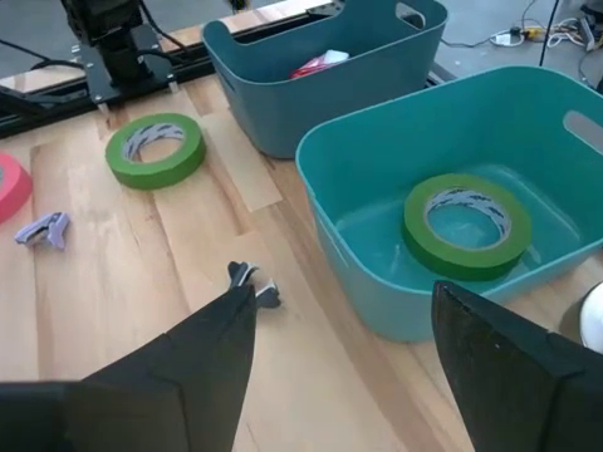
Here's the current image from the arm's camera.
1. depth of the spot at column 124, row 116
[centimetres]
60 cm
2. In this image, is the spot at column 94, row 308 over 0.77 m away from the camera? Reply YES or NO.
NO
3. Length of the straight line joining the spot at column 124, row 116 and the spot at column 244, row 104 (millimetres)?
245 mm
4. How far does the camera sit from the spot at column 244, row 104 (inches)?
18 in
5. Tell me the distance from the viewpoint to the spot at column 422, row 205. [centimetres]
41 cm
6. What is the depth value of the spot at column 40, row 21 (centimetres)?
263 cm
